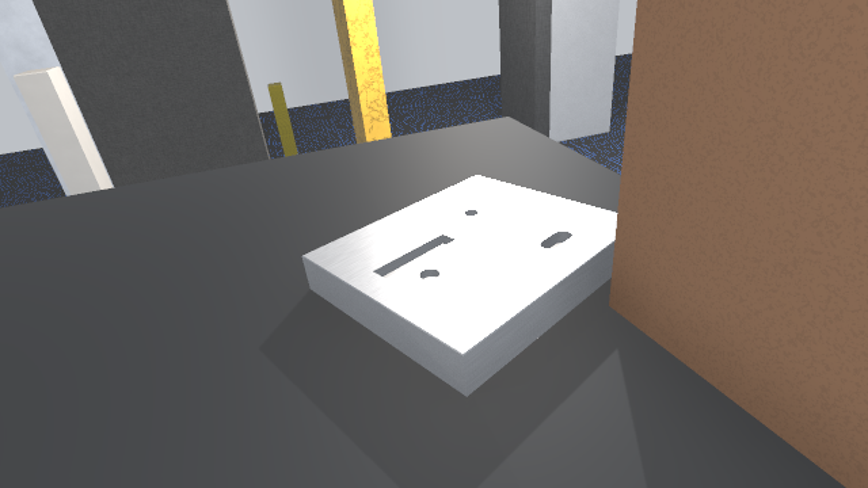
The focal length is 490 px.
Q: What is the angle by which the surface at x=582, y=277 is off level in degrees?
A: 90 deg
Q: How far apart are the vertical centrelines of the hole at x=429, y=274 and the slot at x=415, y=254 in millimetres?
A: 22mm
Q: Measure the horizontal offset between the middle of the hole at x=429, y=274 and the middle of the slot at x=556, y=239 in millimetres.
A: 74mm
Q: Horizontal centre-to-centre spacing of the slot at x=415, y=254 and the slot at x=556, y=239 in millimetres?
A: 78mm
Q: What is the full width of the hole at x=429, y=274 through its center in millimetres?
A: 10mm
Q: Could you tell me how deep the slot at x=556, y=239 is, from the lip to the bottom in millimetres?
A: 8mm
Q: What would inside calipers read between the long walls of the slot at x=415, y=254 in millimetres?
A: 11mm
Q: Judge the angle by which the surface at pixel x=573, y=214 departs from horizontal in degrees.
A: 0 deg
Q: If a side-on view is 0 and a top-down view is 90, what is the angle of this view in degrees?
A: 29 deg
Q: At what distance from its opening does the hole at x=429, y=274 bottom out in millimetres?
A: 5mm
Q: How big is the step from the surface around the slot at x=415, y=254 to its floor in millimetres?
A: 6mm
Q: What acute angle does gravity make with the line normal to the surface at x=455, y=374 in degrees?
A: 90 deg
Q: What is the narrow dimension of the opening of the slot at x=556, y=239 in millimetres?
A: 10mm
